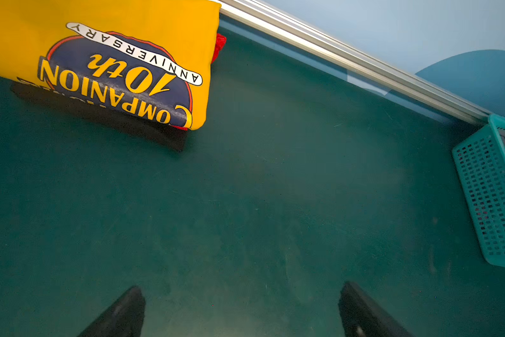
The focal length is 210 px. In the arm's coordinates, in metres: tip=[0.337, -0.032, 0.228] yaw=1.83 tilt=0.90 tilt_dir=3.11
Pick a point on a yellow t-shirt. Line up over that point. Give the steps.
Yellow t-shirt: at (96, 36)
Where the gripper would land: (183, 268)
Gap right in the image ≈ -0.129 m
Gap up in the image ≈ 0.235 m
Image right, in the arm's axes = (cos(yaw), sin(yaw)) = (cos(1.83), sin(1.83)) = (-0.256, 0.967)
Image up, in the arm's axes = (-sin(yaw), cos(yaw)) = (-0.967, -0.256)
Move = gap right × image right + gap up × image up = -0.129 × (-0.256, 0.967) + 0.235 × (-0.967, -0.256) = (-0.194, -0.185) m
Target = tip + move = (0.337, -0.032) + (-0.194, -0.185) = (0.143, -0.217) m
Length of the move = √((-0.194)² + (-0.185)²) = 0.268 m
Already lined up (within 0.02 m)? 0.268 ≥ 0.02, so no
